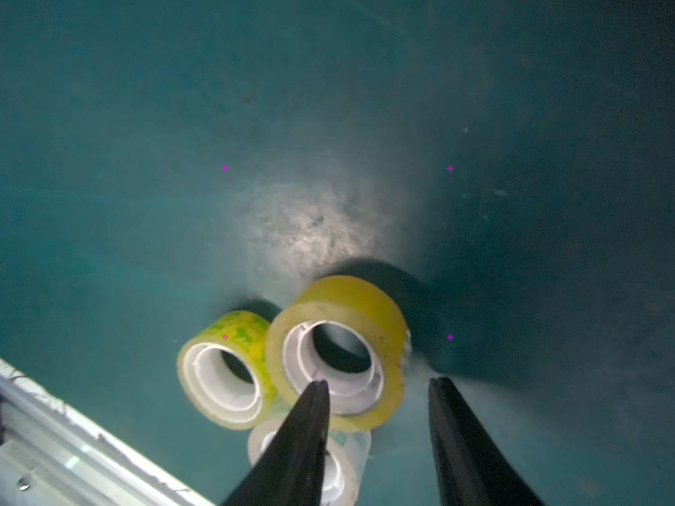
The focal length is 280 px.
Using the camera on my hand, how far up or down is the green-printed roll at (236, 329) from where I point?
11mm up
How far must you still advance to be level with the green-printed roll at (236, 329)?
22mm
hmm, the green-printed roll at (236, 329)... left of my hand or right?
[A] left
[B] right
[A] left
